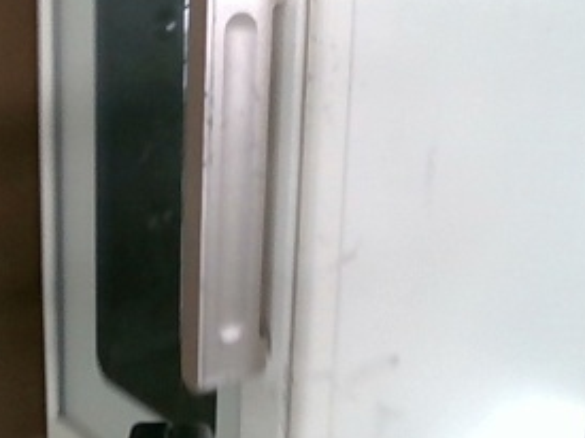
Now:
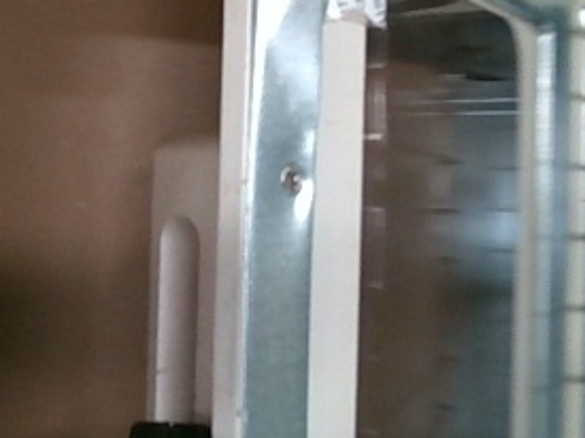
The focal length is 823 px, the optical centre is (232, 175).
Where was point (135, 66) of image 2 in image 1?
out of view
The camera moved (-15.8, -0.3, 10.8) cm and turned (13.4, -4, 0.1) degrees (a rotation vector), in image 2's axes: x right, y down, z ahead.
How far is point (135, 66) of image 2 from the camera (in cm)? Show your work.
Match in image 1: out of view, so can't triangulate
Estimated depth ≈ 22.1 cm
